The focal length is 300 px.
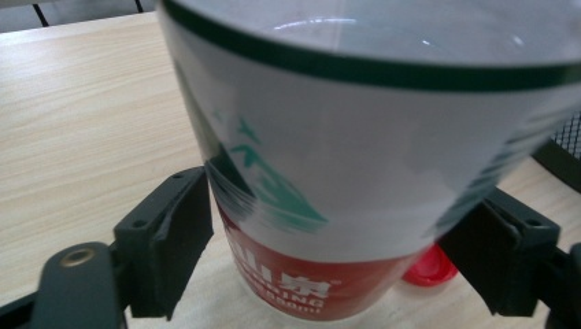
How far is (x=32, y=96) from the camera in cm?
19.4

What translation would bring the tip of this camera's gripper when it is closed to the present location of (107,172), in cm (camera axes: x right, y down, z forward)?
(-11.1, -0.2, 5.0)

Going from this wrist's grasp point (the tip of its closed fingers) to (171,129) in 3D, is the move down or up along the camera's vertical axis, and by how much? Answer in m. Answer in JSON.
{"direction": "up", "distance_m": 0.028}

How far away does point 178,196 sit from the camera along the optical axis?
78 mm

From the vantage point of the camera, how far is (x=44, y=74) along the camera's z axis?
20.8cm

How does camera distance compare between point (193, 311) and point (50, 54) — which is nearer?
point (193, 311)

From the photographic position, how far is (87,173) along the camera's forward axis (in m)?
0.161

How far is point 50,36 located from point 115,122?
0.405 ft

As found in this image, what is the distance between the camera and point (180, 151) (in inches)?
6.86

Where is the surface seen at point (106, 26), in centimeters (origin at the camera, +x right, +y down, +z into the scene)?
(-15.6, -11.7, 25.0)

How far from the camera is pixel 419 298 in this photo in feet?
0.434

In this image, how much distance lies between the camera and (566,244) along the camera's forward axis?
0.150 meters

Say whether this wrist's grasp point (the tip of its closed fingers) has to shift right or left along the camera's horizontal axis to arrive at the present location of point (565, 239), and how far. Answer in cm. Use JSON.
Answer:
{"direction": "right", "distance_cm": 13.3}

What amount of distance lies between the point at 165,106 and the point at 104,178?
0.062m

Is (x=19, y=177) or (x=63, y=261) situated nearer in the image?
(x=63, y=261)

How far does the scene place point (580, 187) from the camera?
172 millimetres

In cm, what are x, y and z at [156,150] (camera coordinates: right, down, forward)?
(-7.8, -0.8, 17.4)

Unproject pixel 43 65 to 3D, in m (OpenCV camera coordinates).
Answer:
(-0.180, -0.072, 0.215)

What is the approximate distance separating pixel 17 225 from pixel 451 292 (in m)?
0.207

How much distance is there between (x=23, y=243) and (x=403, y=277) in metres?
0.176

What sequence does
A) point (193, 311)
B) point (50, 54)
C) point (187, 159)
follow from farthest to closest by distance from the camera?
point (50, 54) > point (187, 159) > point (193, 311)

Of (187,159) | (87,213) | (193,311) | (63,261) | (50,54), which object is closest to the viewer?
(63,261)

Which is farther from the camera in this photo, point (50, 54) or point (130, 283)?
point (50, 54)

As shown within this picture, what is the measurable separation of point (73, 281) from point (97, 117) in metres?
0.163

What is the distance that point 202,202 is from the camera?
3.49 inches

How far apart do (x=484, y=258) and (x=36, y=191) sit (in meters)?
0.197

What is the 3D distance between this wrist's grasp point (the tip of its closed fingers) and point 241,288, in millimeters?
60
